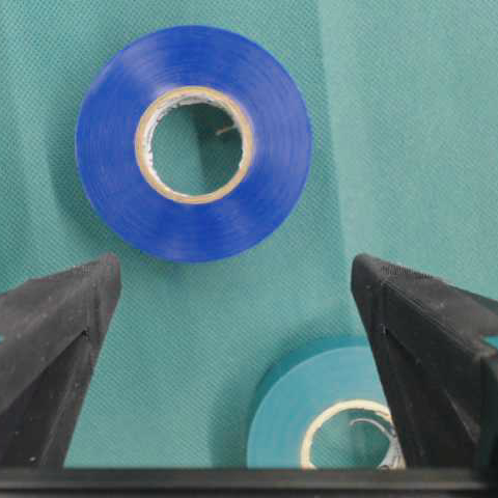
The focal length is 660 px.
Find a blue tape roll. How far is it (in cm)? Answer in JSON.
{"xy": [171, 59], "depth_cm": 20.6}
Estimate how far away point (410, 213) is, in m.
0.227
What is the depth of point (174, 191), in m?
0.226
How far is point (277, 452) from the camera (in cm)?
21.6
